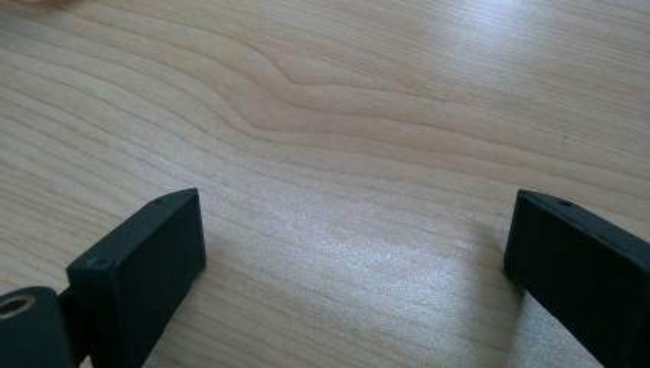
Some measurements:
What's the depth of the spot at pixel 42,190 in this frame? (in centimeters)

It's 11.2 centimeters away.

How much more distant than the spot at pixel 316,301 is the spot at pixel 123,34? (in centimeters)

Around 4.8 centimeters deeper.

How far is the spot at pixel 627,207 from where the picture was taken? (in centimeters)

Approximately 11.0 centimeters.

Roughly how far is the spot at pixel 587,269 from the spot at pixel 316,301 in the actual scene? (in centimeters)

Approximately 6.5 centimeters.

